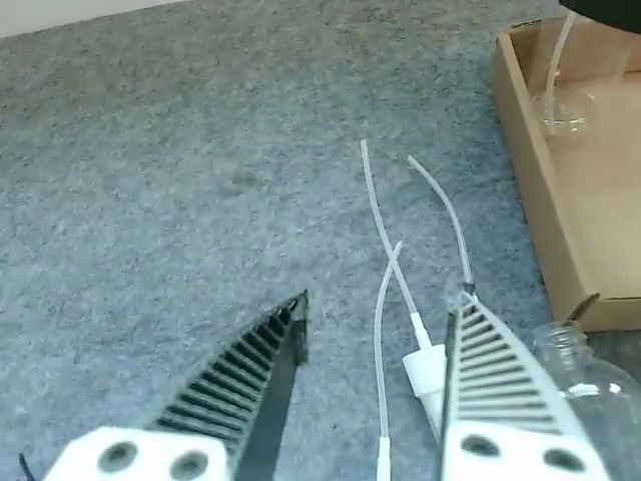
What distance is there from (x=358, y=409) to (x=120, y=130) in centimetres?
23.8

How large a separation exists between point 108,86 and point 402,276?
0.258 m

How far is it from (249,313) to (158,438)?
0.150 meters

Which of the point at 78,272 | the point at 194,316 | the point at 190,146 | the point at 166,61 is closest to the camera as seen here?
the point at 194,316

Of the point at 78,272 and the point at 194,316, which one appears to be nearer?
the point at 194,316

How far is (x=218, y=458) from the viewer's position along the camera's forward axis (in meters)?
0.073

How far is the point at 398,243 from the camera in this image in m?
0.231

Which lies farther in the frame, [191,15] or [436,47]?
[191,15]

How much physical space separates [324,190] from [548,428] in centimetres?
19.0

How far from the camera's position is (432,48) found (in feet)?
0.965

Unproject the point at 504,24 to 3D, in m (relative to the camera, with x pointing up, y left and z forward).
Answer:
(0.138, -0.119, 0.294)

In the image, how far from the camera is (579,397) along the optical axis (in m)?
0.184

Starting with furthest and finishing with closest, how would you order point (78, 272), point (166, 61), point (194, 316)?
point (166, 61) → point (78, 272) → point (194, 316)

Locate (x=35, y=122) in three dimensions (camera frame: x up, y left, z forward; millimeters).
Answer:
(83, 204, 326)

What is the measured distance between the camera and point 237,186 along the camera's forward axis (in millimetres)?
267

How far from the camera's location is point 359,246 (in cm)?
23.4

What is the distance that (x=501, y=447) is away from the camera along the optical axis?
73 mm

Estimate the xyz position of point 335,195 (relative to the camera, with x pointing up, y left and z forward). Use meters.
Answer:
(0.024, -0.009, 0.252)

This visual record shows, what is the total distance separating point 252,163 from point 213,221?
44 mm

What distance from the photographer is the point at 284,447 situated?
19.4cm

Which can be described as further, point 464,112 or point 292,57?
point 292,57

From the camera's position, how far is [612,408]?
18.0cm
